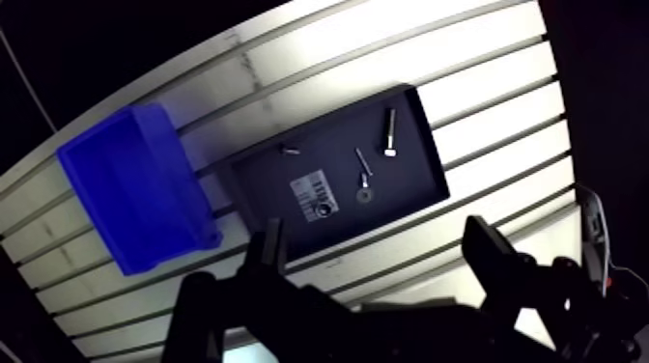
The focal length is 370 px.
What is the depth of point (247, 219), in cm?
37.6
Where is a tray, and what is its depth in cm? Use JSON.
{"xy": [424, 166], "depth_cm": 38.4}
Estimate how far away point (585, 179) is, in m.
1.345
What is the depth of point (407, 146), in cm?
37.7
